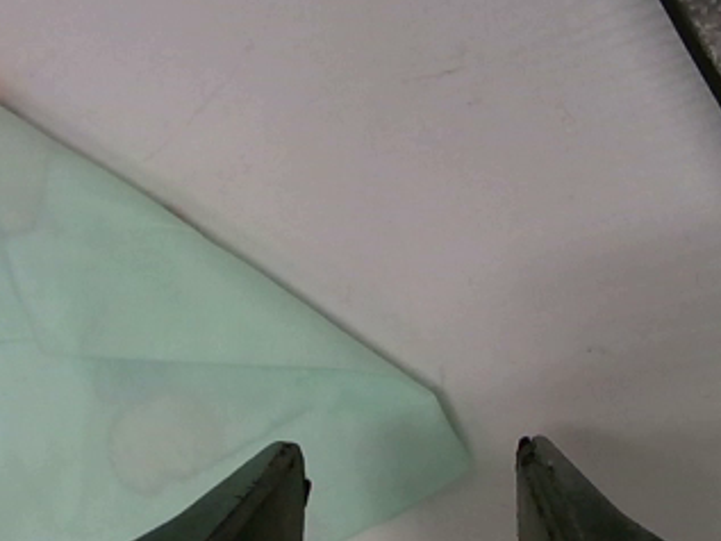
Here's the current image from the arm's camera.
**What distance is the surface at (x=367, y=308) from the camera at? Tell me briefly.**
Looks like 7.2 inches.

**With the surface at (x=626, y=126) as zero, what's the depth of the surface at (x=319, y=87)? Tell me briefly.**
By about 1.2 inches.

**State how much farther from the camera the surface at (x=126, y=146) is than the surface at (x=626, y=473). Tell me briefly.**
The surface at (x=126, y=146) is 1.9 inches farther back.

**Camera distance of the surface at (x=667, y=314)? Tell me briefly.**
About 6.0 inches from the camera.

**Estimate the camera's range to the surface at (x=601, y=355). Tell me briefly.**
Roughly 6.2 inches.

